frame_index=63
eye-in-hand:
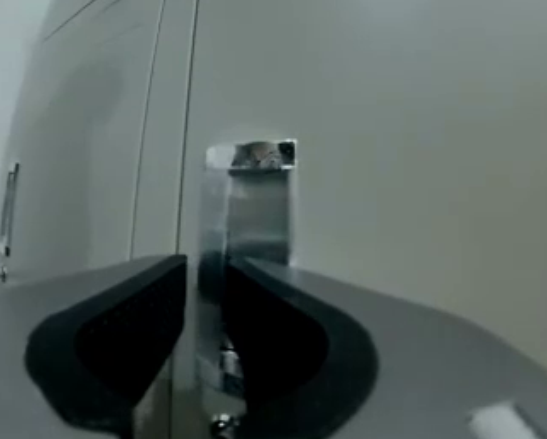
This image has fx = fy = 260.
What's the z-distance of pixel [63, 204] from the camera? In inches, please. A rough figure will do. The z-distance from the camera to pixel [63, 204] is 6 inches.
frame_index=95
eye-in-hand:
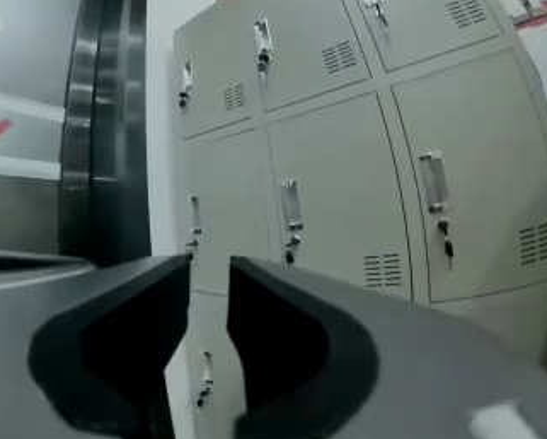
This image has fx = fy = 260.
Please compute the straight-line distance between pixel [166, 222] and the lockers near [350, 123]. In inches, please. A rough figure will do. The straight-line distance between pixel [166, 222] and the lockers near [350, 123] is 22 inches.
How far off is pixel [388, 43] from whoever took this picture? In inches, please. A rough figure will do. Pixel [388, 43] appears at a camera distance of 18 inches.
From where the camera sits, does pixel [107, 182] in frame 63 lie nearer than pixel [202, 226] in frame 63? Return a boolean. false
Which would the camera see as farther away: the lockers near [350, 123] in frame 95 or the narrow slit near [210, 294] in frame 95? Of the lockers near [350, 123] in frame 95 and the narrow slit near [210, 294] in frame 95, the one with the larger depth is the narrow slit.
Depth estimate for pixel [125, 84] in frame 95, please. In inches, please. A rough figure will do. From the lens, pixel [125, 84] in frame 95 is about 23 inches away.
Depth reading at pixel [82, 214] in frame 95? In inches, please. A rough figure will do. Measured from the camera, pixel [82, 214] in frame 95 is 26 inches away.
